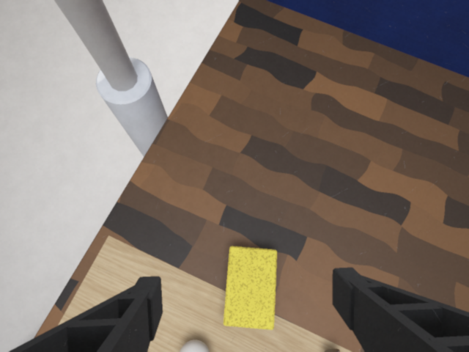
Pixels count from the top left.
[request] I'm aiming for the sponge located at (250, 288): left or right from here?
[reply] right
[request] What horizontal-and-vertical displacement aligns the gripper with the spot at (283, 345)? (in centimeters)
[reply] 7.0 right and 20.5 down
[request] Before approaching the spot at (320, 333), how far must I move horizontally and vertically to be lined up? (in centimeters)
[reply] 12.1 right and 19.2 down
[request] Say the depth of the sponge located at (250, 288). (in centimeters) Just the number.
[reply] 41.6
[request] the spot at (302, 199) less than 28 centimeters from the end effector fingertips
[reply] nope
